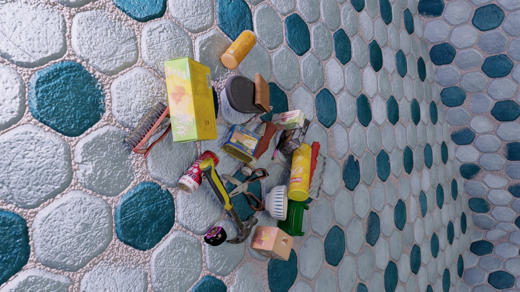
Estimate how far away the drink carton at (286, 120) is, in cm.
129.5
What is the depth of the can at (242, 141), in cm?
115.3
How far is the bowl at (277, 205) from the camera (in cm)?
124.9
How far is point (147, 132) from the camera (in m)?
0.905
